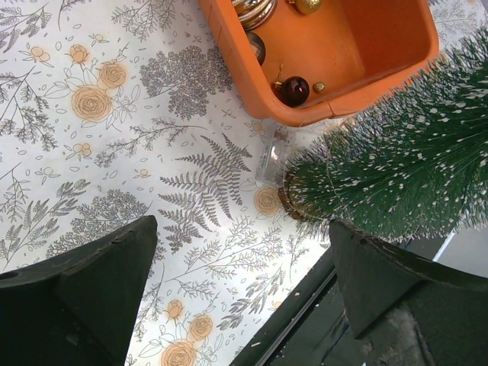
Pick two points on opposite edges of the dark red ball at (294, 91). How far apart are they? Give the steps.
True size ~ 3.7 cm
Opposite edges: (280, 91), (309, 91)
Size in pixels = 309 - 280 = 29 px
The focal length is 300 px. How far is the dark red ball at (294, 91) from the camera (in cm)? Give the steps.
Depth = focal length * true size / size in pixels = 300 * 3.7 / 29 = 38.3 cm
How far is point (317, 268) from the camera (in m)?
0.419
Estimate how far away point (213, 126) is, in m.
0.374
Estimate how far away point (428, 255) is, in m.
0.493
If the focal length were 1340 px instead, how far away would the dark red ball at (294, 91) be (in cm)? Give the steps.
Depth = focal length * true size / size in pixels = 1340 * 3.7 / 29 = 171.0 cm
